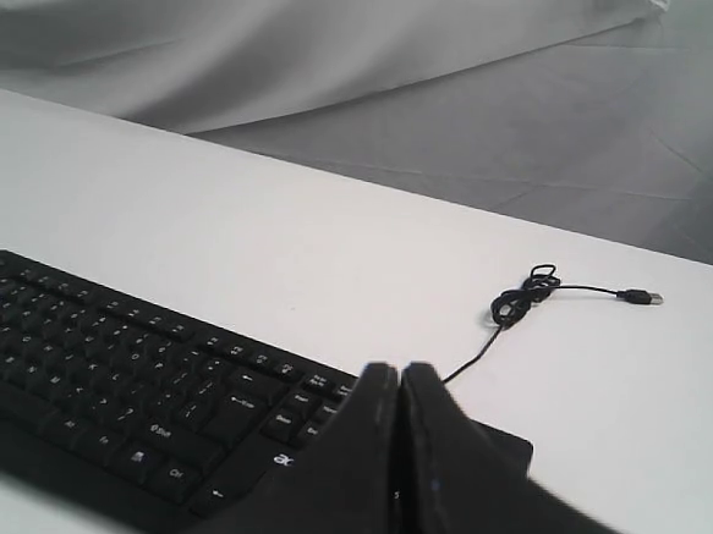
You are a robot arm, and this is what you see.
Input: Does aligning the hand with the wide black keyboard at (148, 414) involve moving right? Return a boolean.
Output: false
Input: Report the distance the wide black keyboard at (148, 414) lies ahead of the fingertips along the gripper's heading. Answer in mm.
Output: 189
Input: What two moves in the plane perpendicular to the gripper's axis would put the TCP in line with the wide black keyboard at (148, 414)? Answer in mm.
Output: left by 134, then down by 120
